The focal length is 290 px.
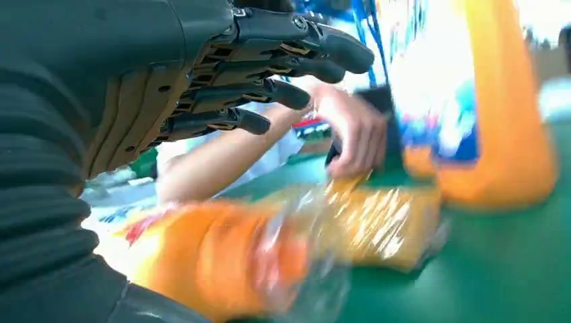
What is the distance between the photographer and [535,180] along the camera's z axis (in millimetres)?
193

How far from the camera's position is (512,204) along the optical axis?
195 millimetres
